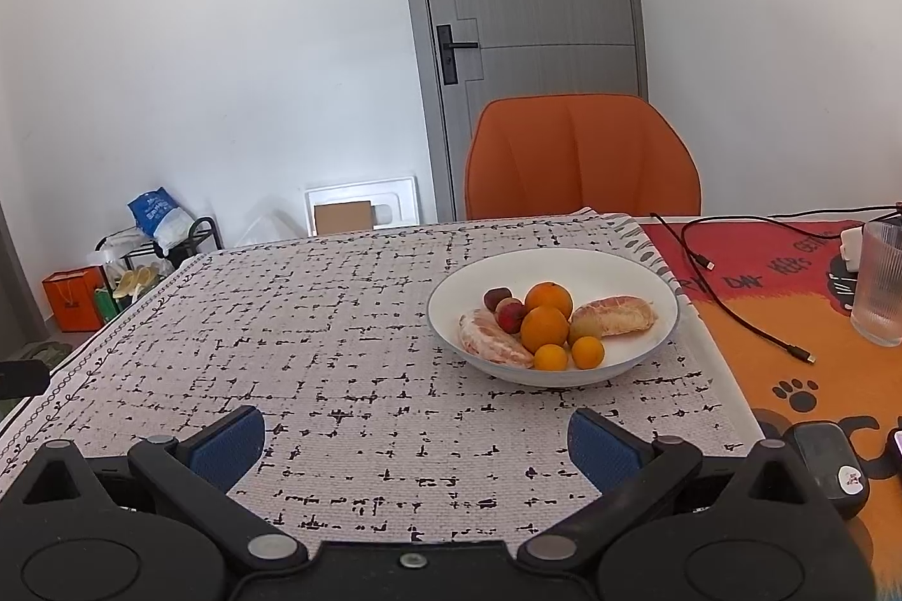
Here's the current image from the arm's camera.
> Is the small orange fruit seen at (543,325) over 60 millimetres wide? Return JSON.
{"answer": false}
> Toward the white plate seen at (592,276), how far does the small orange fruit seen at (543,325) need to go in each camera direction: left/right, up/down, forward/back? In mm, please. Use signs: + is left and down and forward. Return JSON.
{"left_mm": -73, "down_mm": -41, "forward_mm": 83}
